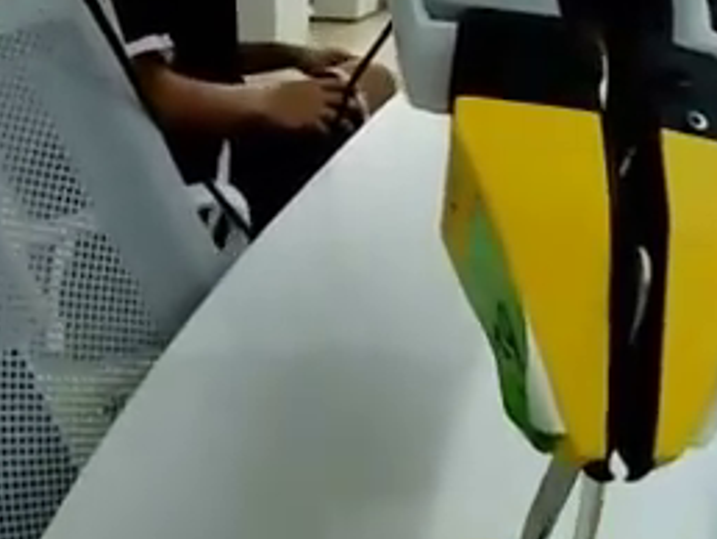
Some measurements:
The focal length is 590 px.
does the point at (215, 434) sit further than 40 cm away from the lens
1) Yes
2) No
2)
Estimate the camera's range to the point at (421, 509).
1) 17.2 cm
2) 31.2 cm
1)
Camera distance of the point at (537, 73)?
1) 5.5 cm
2) 13.2 cm
3) 8.5 cm
3)
Which has the lower depth value, the point at (326, 26) or the point at (73, 418)?
1) the point at (73, 418)
2) the point at (326, 26)
1)
Need depth of the point at (421, 334) from the camera.
1) 24.0 cm
2) 37.2 cm
3) 10.0 cm
4) 15.4 cm
1)
So how far away from us is the point at (343, 370) in this picture?
1) 49.1 cm
2) 72.6 cm
3) 22.5 cm
4) 33.3 cm
3)
